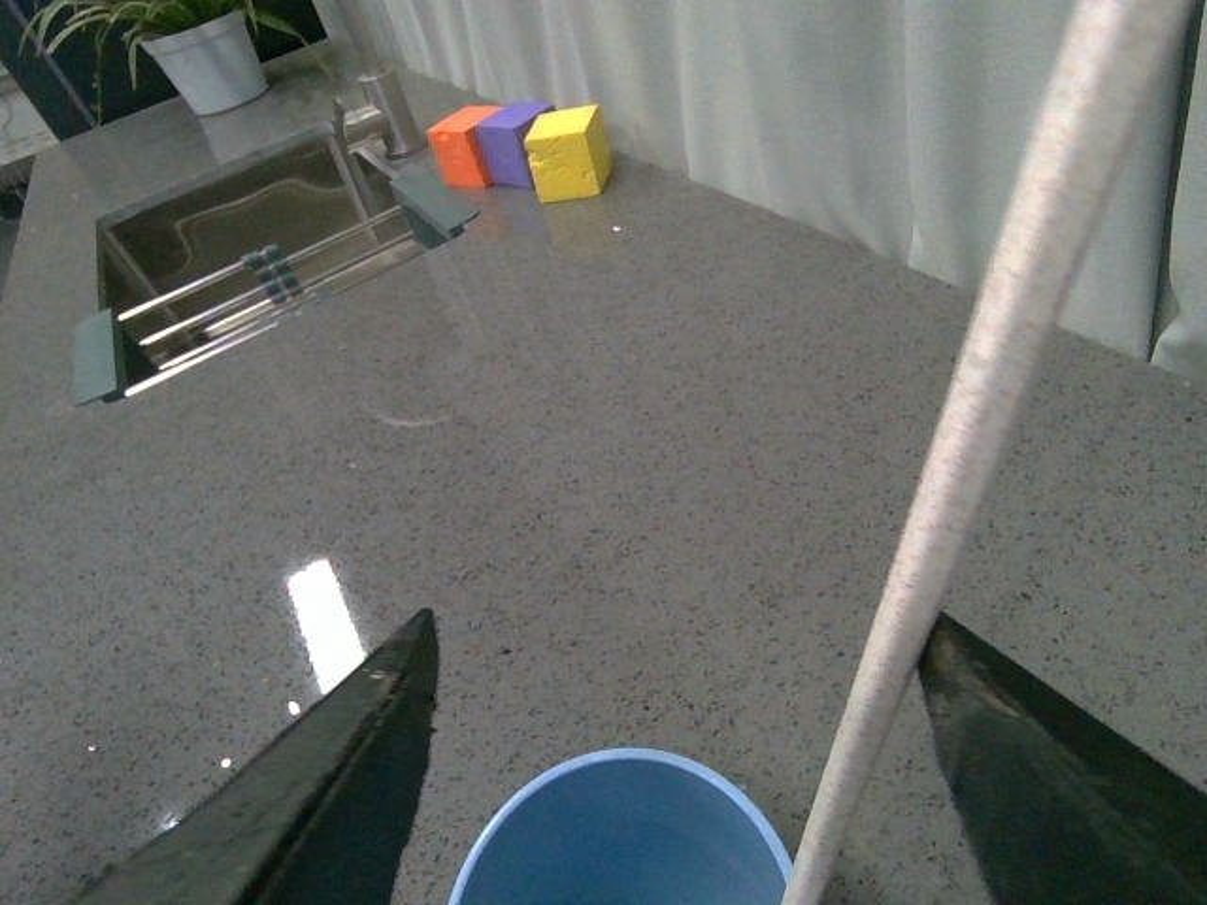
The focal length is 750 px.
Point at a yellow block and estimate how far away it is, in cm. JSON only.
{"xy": [568, 149], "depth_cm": 64.9}
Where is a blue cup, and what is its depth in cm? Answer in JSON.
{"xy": [627, 800], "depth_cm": 19.8}
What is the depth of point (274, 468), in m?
0.49
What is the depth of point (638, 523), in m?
0.38
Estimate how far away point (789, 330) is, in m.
0.47
